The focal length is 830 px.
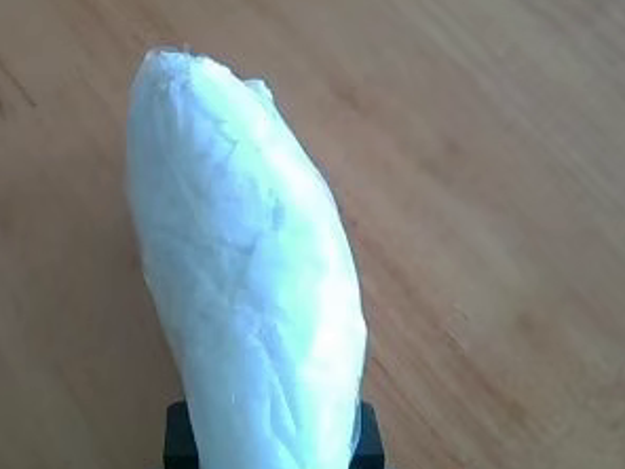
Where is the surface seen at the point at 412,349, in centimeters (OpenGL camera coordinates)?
(2.4, -2.8, -20.8)

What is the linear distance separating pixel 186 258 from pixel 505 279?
0.308 feet

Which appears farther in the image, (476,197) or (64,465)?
(476,197)

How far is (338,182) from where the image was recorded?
22.8cm

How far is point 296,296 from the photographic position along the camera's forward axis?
0.505 feet

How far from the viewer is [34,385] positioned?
0.654 feet

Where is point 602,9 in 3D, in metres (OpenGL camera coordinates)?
(0.087, 0.068, -0.259)

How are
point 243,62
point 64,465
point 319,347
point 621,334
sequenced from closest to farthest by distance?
point 319,347, point 64,465, point 621,334, point 243,62

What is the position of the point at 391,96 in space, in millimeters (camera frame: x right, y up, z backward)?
(22, 40, -242)

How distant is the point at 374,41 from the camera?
25.0 cm

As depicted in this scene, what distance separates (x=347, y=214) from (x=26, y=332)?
89 mm

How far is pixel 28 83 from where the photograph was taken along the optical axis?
0.239 metres

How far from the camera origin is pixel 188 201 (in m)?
0.161

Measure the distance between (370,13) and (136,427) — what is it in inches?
5.58

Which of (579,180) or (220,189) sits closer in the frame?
(220,189)

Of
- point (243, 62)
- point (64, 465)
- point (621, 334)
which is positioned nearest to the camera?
point (64, 465)

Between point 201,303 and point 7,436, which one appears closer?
point 201,303

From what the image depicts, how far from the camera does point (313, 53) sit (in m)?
0.248

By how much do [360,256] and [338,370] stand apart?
6.8cm

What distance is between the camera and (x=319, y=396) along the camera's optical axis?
150mm

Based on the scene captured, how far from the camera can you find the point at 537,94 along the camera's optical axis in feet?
0.800

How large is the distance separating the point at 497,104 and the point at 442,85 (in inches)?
0.64

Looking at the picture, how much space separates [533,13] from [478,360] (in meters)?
0.112
